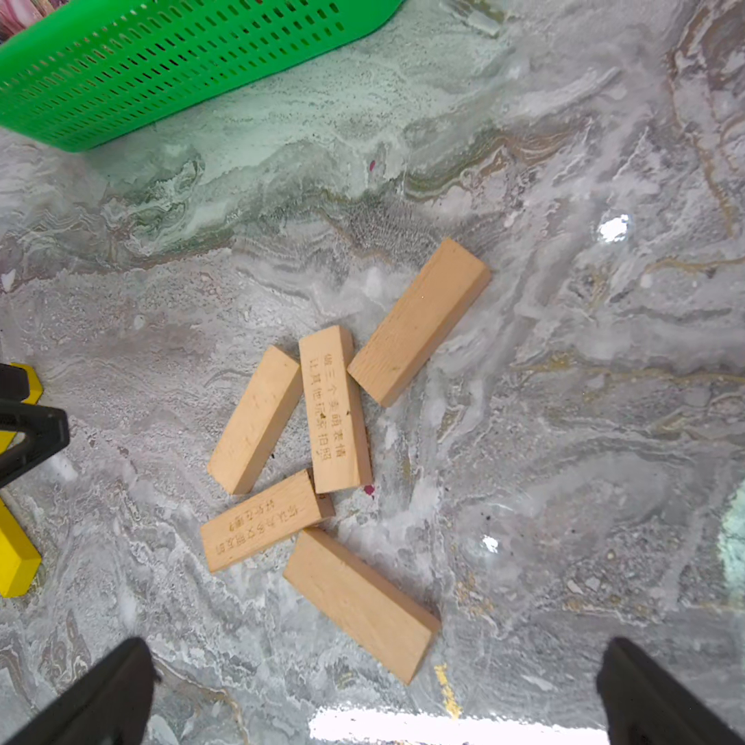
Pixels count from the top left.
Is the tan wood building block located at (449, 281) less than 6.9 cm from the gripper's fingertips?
nope
